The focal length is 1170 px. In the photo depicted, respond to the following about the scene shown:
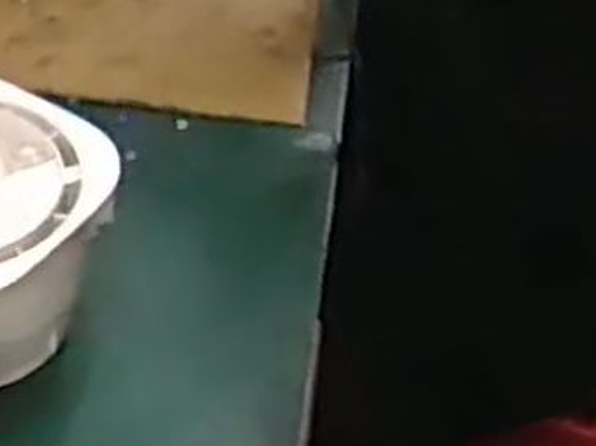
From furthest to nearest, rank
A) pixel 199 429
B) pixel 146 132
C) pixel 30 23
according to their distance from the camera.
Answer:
pixel 30 23, pixel 146 132, pixel 199 429

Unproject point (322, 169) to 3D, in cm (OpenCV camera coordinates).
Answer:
(1.4, -3.2, 69.7)

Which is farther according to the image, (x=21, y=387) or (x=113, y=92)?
(x=113, y=92)

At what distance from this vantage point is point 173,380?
589mm

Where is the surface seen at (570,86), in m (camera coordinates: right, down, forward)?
(0.201, -0.101, 0.891)

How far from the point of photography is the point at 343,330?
1.10m

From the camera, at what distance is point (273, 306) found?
603 millimetres

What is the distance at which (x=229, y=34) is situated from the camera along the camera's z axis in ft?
2.61

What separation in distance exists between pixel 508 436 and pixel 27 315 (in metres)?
0.61

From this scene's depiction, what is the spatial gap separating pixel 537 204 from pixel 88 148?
18.56 inches

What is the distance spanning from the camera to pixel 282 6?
829 mm

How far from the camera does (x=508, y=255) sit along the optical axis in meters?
0.97

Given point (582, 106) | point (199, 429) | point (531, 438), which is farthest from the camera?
point (531, 438)

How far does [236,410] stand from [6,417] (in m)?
0.12

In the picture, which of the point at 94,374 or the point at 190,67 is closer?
the point at 94,374

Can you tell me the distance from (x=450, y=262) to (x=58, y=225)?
52.9 cm

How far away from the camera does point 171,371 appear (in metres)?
0.59

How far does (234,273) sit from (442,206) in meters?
0.41

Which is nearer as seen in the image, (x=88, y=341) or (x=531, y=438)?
(x=88, y=341)

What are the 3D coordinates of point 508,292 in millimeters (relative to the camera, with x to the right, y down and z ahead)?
(172, 57, 988)

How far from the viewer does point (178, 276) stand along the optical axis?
1.992 feet

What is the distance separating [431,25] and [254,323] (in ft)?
1.27

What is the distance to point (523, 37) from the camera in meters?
0.88
